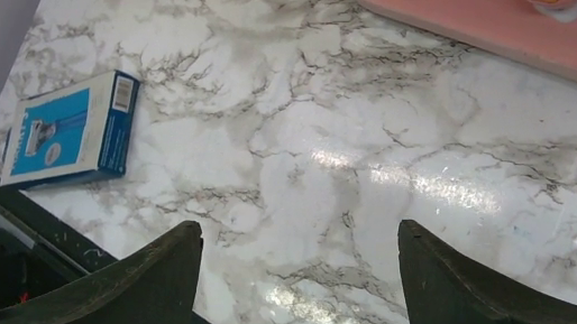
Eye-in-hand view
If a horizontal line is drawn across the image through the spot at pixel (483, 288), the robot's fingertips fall above it.
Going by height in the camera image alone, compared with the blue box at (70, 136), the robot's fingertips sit lower.
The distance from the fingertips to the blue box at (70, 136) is 438 mm.
